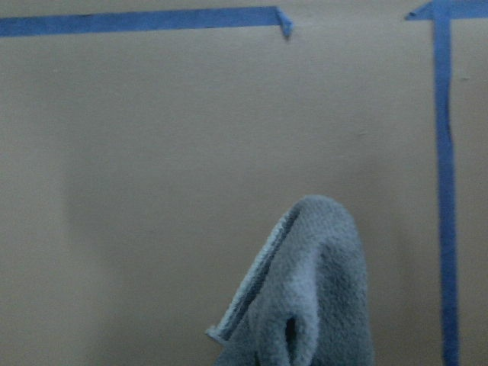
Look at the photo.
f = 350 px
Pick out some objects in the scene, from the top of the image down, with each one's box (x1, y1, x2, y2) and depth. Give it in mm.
- blue tape strip: [432, 0, 459, 366], 198 mm
- blue tape strip: [0, 6, 293, 37], 185 mm

